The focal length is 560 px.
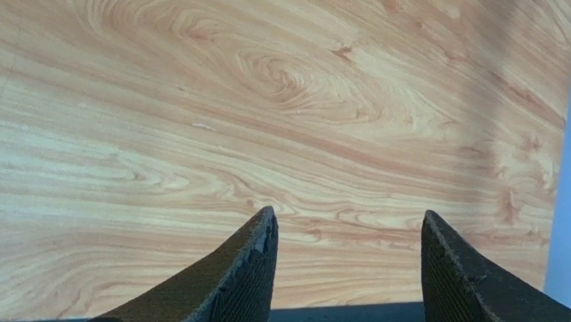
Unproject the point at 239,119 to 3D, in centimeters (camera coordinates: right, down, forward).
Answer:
(-2.9, -2.8, 37.9)

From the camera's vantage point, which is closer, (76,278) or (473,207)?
(76,278)

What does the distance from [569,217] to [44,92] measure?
2.469 feet

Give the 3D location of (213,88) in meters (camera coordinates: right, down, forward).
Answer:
(-0.045, -0.046, 0.362)

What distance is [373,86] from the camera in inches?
18.59

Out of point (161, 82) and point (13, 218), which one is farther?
point (161, 82)

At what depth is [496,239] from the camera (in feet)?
2.153

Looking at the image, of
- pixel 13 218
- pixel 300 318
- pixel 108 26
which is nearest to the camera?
pixel 13 218

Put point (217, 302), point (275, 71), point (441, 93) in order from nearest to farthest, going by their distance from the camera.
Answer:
point (217, 302)
point (275, 71)
point (441, 93)

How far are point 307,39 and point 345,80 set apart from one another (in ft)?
0.174

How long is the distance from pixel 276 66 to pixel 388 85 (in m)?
0.132

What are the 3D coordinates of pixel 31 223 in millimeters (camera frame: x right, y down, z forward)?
(-127, 31, 296)

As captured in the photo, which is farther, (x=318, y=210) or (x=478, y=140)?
(x=478, y=140)

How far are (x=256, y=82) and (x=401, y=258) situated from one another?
237 millimetres

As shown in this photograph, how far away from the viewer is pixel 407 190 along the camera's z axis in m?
0.518

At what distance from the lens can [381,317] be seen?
1.677 feet

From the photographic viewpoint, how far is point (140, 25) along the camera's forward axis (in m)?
0.326

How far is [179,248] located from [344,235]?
156 millimetres

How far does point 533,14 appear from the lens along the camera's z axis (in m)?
0.680

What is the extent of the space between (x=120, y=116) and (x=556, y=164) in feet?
2.197

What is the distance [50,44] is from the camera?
294 mm

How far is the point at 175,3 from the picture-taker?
338mm

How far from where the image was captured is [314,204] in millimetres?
434
